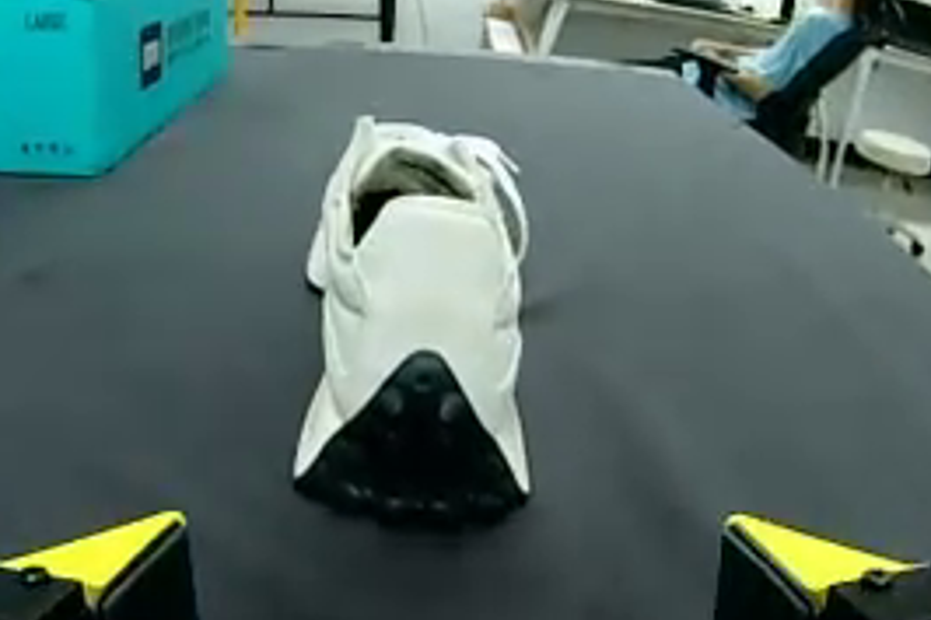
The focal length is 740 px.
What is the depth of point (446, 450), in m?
0.246
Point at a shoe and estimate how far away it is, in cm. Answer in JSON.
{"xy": [414, 439], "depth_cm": 24.3}
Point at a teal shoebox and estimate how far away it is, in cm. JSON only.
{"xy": [50, 64], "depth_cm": 50.5}
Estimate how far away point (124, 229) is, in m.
0.468
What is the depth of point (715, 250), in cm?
52.2
